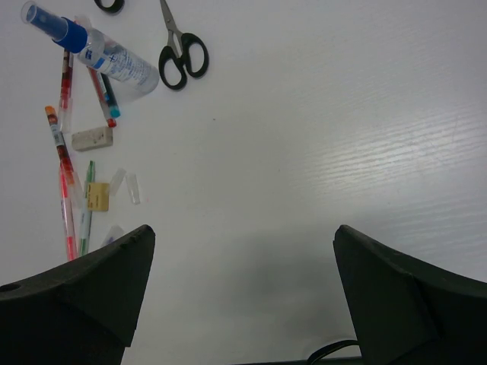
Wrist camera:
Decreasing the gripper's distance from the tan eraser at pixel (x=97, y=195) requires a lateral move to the left.
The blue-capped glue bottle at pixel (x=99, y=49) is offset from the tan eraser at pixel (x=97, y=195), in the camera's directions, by 4.2 centimeters to the right, 12.7 centimeters up and 8.2 centimeters back.
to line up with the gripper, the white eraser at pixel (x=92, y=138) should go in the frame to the right.
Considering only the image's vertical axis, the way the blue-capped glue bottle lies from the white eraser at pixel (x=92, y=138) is up.
